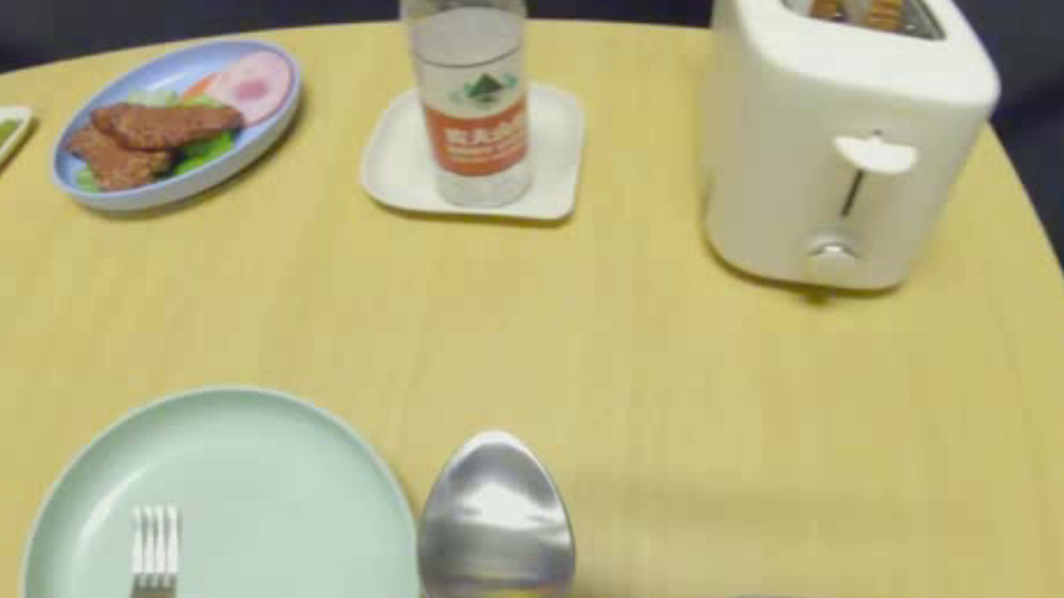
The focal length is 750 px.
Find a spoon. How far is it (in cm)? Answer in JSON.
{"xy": [497, 547], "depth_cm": 15.8}
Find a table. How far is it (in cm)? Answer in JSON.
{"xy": [643, 364], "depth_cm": 38.8}
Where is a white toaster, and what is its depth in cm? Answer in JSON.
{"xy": [839, 133], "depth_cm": 29.7}
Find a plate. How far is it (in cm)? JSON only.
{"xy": [271, 480], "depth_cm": 35.1}
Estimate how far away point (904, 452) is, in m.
0.356
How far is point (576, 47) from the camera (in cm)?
54.4
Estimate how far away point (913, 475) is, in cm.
34.9
